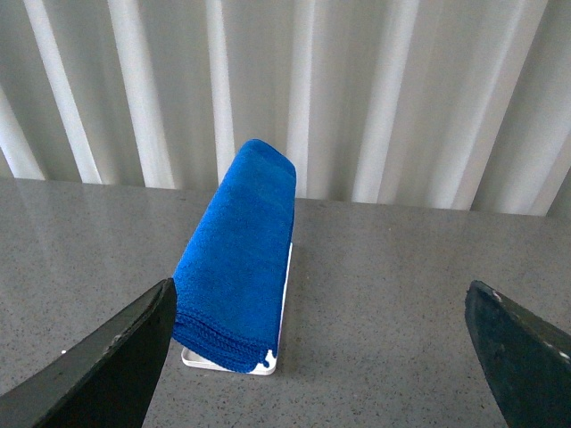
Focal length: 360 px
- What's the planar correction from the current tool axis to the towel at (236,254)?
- left by 5.3 centimetres, down by 12.4 centimetres
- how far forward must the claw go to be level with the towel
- about 19.2 centimetres
